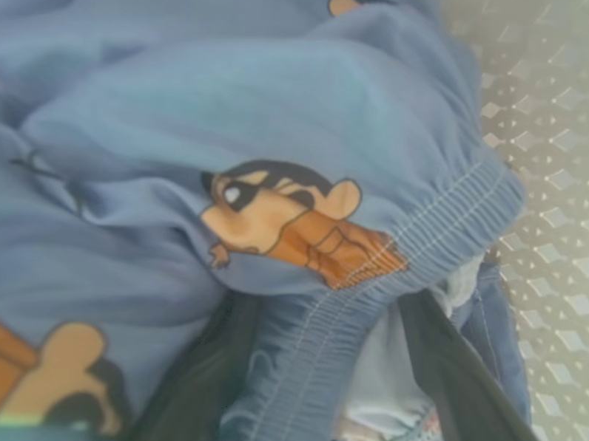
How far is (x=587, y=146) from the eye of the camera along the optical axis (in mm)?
151

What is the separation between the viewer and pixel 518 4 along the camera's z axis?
132mm

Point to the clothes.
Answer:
[310,114]

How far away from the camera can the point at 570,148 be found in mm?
150

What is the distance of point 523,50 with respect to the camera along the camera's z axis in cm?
13.7

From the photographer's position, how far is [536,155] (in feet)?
0.49

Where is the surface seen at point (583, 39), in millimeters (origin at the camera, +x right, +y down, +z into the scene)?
(121, -77, 139)

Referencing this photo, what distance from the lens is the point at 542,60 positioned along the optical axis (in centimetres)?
13.9

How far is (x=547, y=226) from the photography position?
15.9cm

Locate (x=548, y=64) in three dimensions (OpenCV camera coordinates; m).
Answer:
(0.105, -0.065, 0.139)

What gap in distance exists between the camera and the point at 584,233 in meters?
0.16
